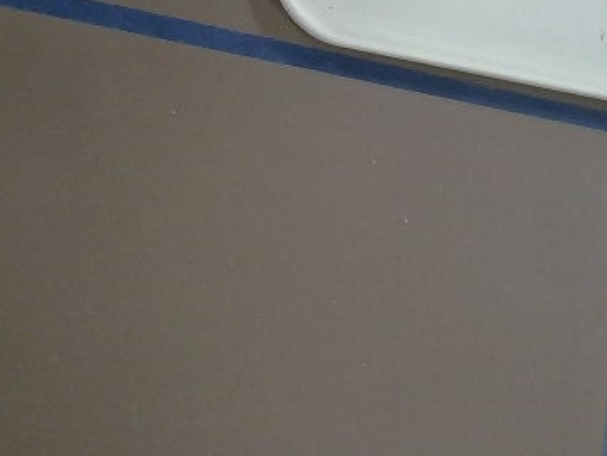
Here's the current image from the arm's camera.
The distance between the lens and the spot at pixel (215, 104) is 32.9cm.
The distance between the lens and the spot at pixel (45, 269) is 31.3cm.
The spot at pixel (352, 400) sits 34.9cm from the camera.
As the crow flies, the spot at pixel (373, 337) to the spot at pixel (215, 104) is 12.2cm.
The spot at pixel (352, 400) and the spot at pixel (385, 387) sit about 1.6cm from each other.
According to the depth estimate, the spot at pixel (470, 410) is 36.4cm from the camera.
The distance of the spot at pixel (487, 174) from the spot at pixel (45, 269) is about 19.6cm.
